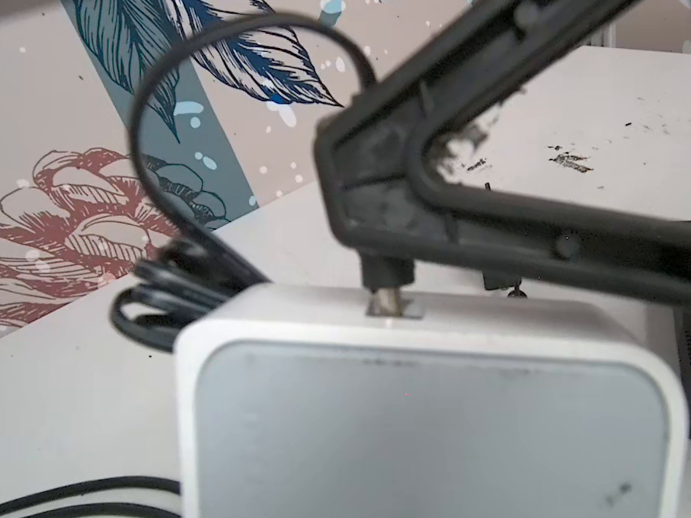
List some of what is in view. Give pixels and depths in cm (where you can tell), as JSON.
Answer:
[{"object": "white switch", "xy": [427, 500]}, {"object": "plug", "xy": [391, 290], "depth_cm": 7.6}]

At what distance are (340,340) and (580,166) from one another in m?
0.443

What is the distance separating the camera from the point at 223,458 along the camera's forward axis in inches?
3.00

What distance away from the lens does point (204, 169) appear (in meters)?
0.583

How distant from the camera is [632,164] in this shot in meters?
0.426

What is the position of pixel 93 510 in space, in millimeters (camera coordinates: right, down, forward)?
(-135, 129, 298)

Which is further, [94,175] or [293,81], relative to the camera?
[293,81]

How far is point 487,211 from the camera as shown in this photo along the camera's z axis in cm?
6.3

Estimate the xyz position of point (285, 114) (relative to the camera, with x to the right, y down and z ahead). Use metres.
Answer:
(-0.064, -0.154, 0.607)

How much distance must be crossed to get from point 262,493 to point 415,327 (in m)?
0.031

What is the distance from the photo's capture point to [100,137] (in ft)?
1.749

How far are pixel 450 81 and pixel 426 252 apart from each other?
20 millimetres

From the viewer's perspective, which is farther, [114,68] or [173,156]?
[173,156]

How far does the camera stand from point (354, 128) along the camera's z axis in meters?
0.067

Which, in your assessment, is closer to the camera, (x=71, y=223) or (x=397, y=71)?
(x=397, y=71)

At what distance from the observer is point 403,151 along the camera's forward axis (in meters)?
0.065

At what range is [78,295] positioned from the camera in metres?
0.558
